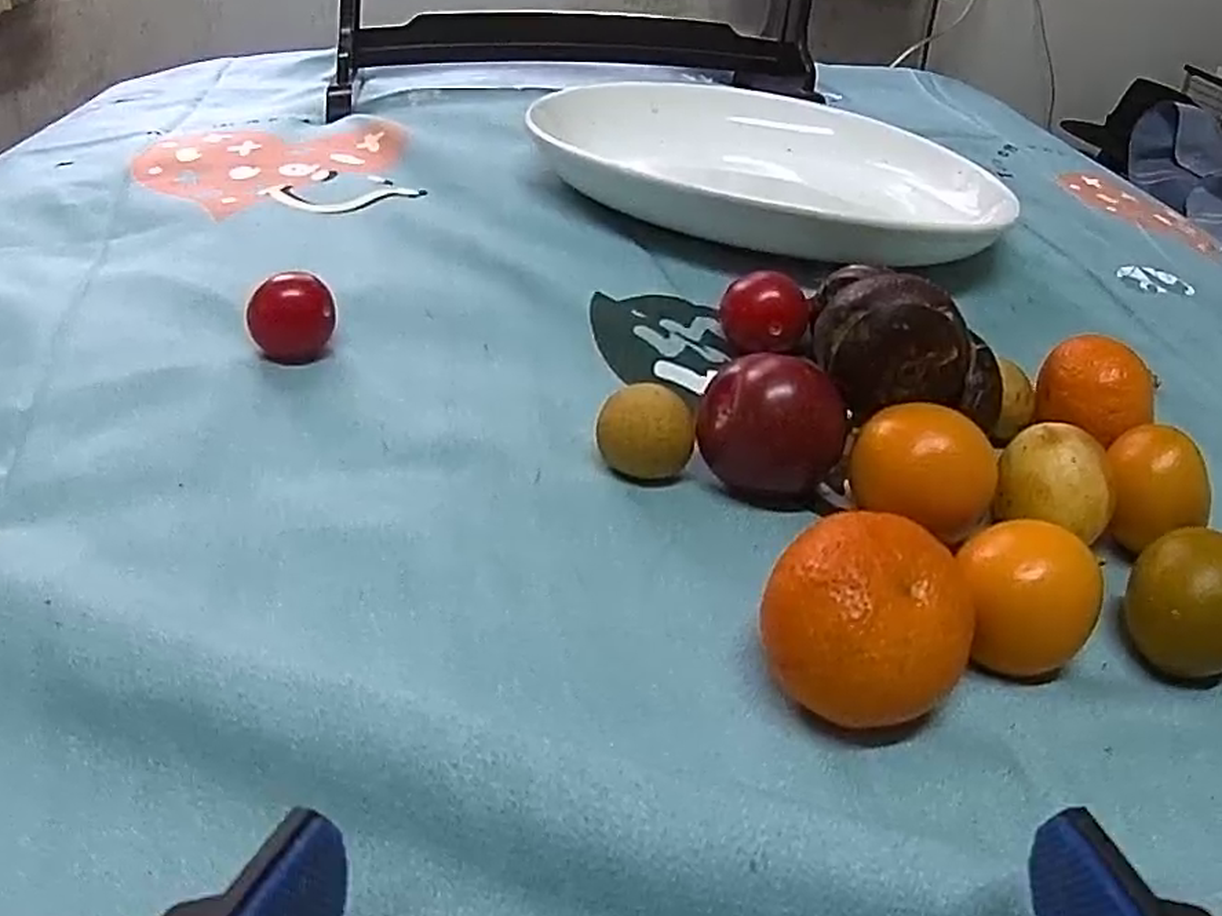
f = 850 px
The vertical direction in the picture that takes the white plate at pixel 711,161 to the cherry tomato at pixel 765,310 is down.
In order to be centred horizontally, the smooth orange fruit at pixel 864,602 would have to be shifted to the left.
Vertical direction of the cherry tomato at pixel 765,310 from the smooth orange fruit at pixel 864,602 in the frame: up
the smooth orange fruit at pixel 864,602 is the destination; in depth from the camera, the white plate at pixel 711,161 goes closer
